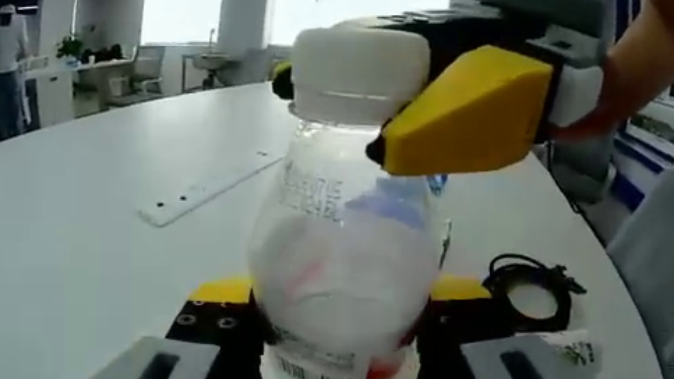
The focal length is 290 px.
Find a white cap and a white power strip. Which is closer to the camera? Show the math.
White cap: at (355, 66), depth ≈ 6.0 cm
White power strip: at (212, 190), depth ≈ 37.1 cm
Depths: 6.0 < 37.1
Answer: white cap
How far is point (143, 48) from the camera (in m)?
2.49
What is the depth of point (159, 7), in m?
3.24
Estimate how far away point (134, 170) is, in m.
0.38
